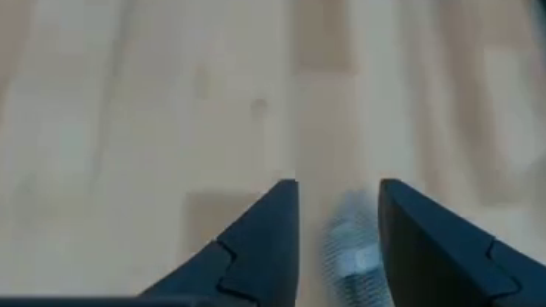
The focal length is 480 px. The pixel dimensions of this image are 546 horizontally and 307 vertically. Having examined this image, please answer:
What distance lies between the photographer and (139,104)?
24.1 centimetres

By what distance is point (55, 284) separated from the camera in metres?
0.202

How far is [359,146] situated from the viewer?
0.836 ft

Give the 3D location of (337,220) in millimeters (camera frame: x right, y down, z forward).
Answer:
(31, 32, 232)

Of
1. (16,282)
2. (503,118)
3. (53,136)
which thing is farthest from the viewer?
(503,118)

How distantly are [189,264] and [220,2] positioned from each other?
233 millimetres

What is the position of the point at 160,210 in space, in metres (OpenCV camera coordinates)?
(-0.051, 0.025, 0.222)

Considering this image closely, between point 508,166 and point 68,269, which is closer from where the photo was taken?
point 68,269

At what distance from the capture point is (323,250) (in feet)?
0.747

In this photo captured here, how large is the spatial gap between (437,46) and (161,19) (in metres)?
0.169

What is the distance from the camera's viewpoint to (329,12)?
289 millimetres

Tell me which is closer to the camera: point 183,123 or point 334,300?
point 334,300

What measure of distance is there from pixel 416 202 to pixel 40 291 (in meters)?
0.168

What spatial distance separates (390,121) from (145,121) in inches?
5.16

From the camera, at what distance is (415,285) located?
83mm

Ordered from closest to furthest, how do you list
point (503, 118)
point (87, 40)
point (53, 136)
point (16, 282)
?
point (16, 282), point (53, 136), point (87, 40), point (503, 118)

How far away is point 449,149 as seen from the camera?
0.265 meters

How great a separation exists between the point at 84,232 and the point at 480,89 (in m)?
0.234

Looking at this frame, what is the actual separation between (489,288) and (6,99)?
9.12 inches

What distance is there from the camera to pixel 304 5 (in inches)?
11.31

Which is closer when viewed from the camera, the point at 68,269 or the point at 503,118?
the point at 68,269

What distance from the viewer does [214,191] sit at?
0.230 meters

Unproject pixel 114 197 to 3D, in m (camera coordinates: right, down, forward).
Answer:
(-0.071, 0.019, 0.220)
